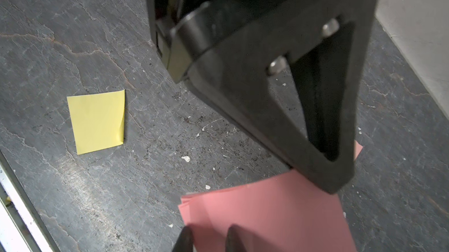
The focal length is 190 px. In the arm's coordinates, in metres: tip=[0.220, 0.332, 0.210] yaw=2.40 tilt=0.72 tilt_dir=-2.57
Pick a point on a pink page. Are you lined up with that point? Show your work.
Pink page: pixel (295, 236)
Going straight down, the gripper lands at: (213, 235)
Error right in the picture ≈ 0.036 m
Error up in the picture ≈ 0.002 m
Picture right, in the arm's axes = (cos(yaw), sin(yaw)) = (cos(2.40), sin(2.40)) = (-0.737, 0.675)
Picture up, in the arm's axes = (-sin(yaw), cos(yaw)) = (-0.675, -0.737)
Move = error right * picture right + error up * picture up = 0.036 * (-0.737, 0.675) + 0.002 * (-0.675, -0.737) = (-0.028, 0.023) m
Goal = tip + move = (0.220, 0.332) + (-0.028, 0.023) = (0.192, 0.355) m
Distance to move = sqrt((-0.028)^2 + 0.023^2) = 0.036 m
Lined up (within 0.02 m)? 0.036 >= 0.02, so no
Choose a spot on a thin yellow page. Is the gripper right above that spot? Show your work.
Thin yellow page: pixel (96, 111)
Going straight down, the gripper lands at: (213, 235)
Error right in the picture ≈ -0.128 m
Error up in the picture ≈ 0.108 m
Picture right, in the arm's axes = (cos(yaw), sin(yaw)) = (cos(2.40), sin(2.40)) = (-0.737, 0.675)
Picture up, in the arm's axes = (-sin(yaw), cos(yaw)) = (-0.675, -0.737)
Move = error right * picture right + error up * picture up = -0.128 * (-0.737, 0.675) + 0.108 * (-0.675, -0.737) = (0.021, -0.166) m
Goal = tip + move = (0.220, 0.332) + (0.021, -0.166) = (0.241, 0.166) m
Distance to move = sqrt(0.021^2 + (-0.166)^2) = 0.167 m
Lined up (within 0.02 m)? 0.167 >= 0.02, so no
